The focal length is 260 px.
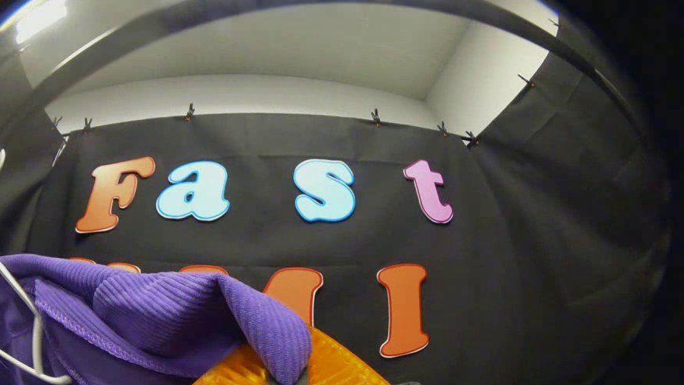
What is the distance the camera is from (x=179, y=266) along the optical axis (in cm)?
54.1

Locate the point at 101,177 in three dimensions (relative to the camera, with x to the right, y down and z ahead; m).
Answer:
(-0.890, -0.098, 0.612)

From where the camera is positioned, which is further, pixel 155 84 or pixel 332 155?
pixel 155 84

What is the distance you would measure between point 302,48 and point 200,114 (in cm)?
150.7

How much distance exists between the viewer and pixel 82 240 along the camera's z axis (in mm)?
459

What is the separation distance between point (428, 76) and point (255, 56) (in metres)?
1.768

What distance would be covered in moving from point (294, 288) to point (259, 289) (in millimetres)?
91

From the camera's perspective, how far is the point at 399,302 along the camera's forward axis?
25.67 inches

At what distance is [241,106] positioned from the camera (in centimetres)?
165.6

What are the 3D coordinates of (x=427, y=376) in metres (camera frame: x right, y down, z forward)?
(0.309, 0.597, 0.524)

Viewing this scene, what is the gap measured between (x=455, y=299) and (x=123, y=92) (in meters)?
2.753

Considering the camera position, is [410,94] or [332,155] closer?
[332,155]

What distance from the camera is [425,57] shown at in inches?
83.86

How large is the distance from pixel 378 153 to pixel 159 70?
2270mm

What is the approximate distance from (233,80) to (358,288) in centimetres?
216.3

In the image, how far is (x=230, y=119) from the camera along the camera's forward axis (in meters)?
0.940

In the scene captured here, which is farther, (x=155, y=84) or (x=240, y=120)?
(x=155, y=84)

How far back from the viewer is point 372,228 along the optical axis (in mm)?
780

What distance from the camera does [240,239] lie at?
641 millimetres

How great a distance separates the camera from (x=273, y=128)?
0.952 m

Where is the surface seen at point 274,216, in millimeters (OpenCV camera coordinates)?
(-198, 81, 714)

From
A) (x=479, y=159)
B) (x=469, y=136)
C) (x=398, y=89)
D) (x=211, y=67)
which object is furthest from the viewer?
(x=398, y=89)

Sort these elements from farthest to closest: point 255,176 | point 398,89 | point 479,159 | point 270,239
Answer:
point 398,89, point 479,159, point 255,176, point 270,239
